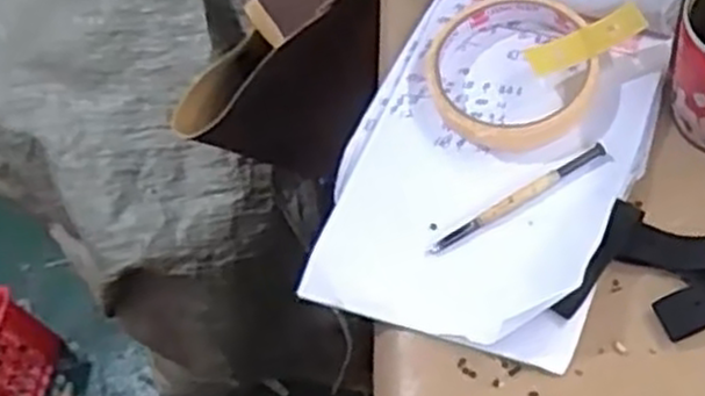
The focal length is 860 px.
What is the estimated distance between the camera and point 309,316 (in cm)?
92.7

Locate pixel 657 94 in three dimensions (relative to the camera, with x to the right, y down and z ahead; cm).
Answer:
(15.5, -5.2, 41.7)

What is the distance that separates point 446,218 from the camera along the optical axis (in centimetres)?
40.8

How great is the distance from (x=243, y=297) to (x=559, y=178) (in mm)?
539

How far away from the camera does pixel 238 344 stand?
96.1 centimetres

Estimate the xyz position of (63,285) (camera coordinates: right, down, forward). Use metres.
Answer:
(-0.400, 0.122, 1.349)

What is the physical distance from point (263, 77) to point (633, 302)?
0.383 meters

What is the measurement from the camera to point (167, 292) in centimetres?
88.8

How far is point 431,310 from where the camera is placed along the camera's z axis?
15.12 inches

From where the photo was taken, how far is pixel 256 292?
2.918ft

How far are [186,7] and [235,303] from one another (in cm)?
29.9

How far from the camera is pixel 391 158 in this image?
436 mm

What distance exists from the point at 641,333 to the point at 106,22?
2.362 ft

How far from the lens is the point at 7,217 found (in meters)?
1.455

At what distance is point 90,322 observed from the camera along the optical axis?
1.323 meters

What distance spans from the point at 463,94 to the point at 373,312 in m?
0.123

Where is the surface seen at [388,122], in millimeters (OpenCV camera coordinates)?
(20, -39, 446)
